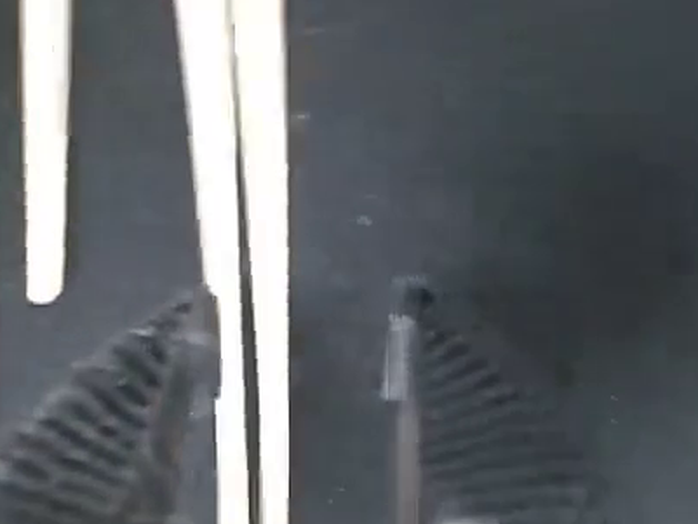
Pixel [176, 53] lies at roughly 0.14m from the camera.
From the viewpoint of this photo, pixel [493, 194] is 0.16m away.
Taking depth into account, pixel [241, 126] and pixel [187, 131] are 0.01m apart.
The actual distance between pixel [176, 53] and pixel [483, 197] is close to 0.07m.
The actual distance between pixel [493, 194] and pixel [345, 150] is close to 0.03m.
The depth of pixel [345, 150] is 0.15m.
